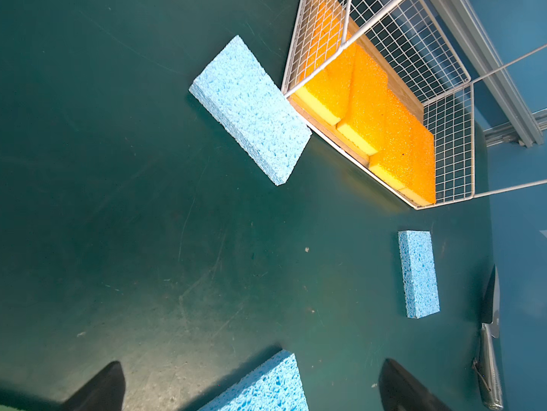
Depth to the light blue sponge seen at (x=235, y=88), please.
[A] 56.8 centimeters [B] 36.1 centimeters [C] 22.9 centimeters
C
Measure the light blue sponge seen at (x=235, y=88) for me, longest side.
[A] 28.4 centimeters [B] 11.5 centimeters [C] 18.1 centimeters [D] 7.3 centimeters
B
